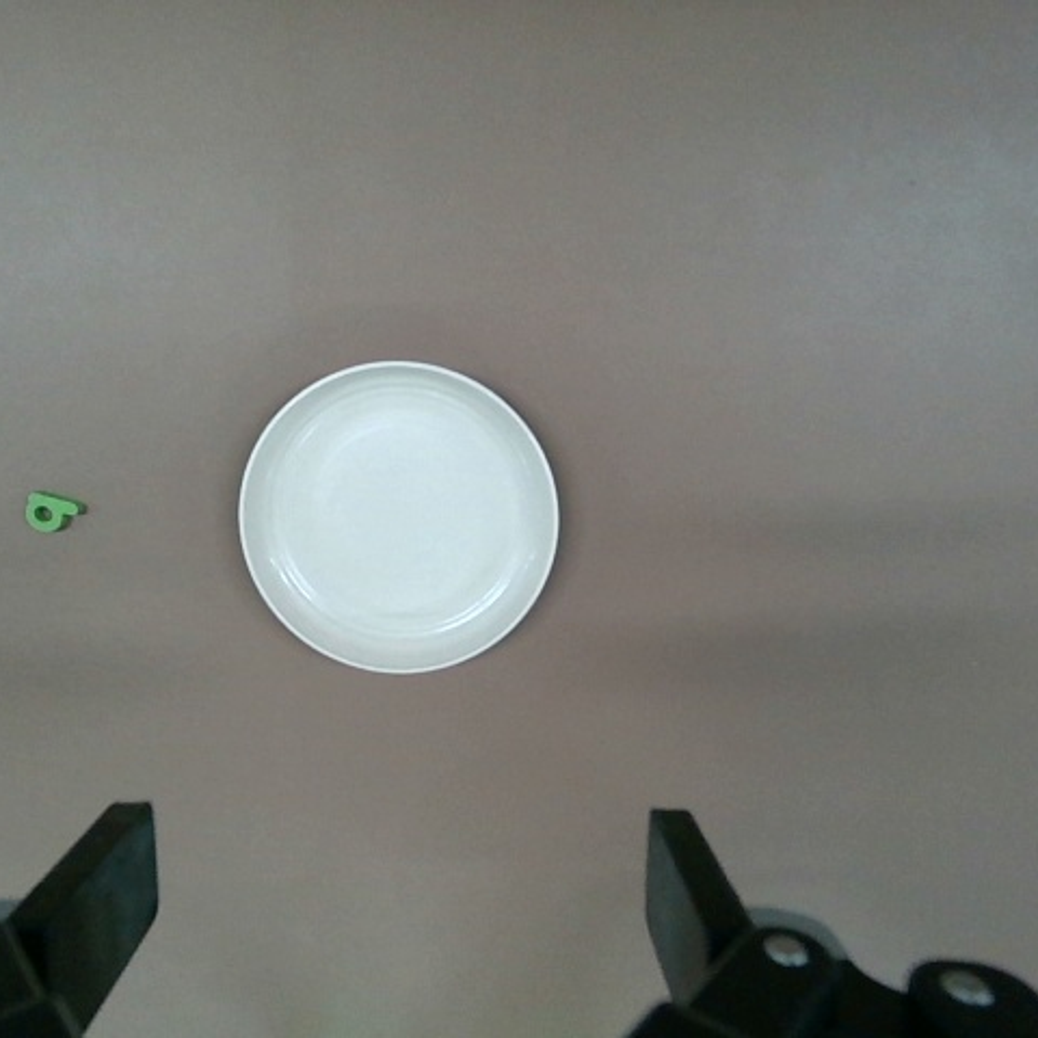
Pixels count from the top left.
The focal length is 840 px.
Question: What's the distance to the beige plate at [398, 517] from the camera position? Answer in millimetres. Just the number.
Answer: 540

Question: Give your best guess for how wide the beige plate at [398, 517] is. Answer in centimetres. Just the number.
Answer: 19.9

